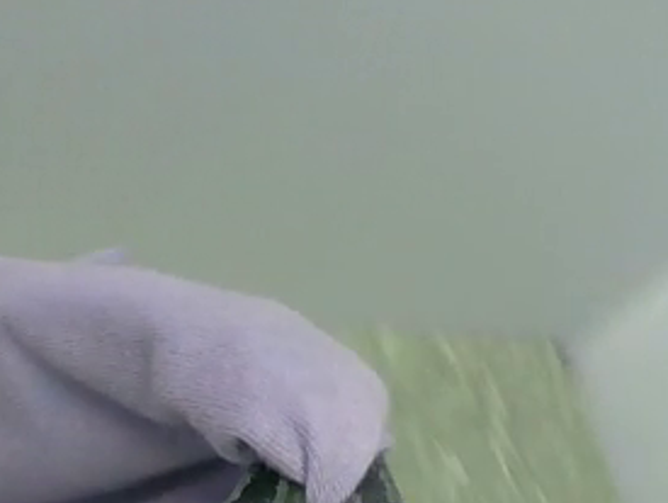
In this image, the depth of the spot at pixel (20, 399) is roughly 0.15 m.
Along the optical axis, the spot at pixel (414, 205) is offset behind the spot at pixel (163, 78) by 0.17 m.
The actual distance between the spot at pixel (20, 399) and the spot at pixel (448, 61) is close to 0.49 m.
The depth at the spot at pixel (307, 402) is 0.12 m.
The range from the camera to the spot at pixel (394, 205) is 0.72 m.
Along the camera's viewing axis, the spot at pixel (231, 256) is 0.72 m out.
From the viewpoint of this photo, the spot at pixel (448, 61) is 0.61 m away.
